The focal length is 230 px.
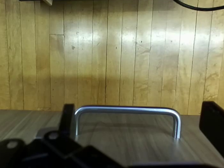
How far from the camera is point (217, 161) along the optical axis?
194mm

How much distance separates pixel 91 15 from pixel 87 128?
766mm

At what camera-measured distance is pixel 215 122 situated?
14.6 cm

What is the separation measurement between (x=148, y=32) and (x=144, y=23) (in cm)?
3.8

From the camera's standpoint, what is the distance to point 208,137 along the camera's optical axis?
155 millimetres

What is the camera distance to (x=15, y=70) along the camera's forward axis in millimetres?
954

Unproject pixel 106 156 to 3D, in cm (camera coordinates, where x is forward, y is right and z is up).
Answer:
(9.3, -0.2, -2.9)

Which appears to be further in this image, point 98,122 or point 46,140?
point 98,122

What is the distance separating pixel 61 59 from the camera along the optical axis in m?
0.96

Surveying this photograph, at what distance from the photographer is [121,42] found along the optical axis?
3.145 ft

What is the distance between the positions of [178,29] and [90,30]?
348 mm

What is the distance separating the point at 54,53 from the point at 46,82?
127 mm

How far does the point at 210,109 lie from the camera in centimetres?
15.3

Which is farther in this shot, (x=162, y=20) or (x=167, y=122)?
(x=162, y=20)

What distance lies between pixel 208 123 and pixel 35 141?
0.352ft

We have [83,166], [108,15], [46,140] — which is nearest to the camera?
[83,166]

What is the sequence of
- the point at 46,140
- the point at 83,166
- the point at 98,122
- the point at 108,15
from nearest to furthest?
the point at 83,166, the point at 46,140, the point at 98,122, the point at 108,15

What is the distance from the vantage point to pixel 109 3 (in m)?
0.93

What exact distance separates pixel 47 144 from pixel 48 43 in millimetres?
891

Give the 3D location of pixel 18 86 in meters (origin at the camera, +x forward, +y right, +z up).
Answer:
(0.964, -0.397, -0.009)

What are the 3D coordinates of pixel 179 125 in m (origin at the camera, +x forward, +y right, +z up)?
(0.233, 0.065, -0.041)

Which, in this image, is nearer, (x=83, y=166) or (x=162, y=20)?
(x=83, y=166)

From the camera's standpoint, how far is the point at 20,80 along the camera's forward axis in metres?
0.96
